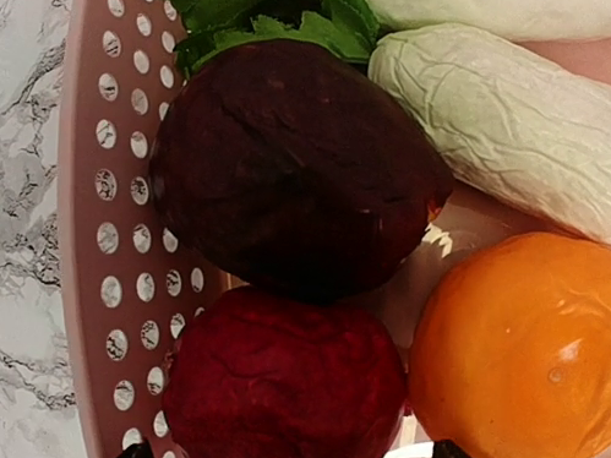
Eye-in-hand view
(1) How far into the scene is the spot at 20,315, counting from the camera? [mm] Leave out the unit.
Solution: 201
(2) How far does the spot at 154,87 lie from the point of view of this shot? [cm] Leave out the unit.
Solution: 13.0
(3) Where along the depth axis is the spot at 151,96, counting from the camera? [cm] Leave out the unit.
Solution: 12.8
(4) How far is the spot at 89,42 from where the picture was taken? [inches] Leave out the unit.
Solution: 3.9
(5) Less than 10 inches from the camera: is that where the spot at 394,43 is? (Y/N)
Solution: Y
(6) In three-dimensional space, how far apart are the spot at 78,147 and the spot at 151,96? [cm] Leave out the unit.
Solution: 4.1
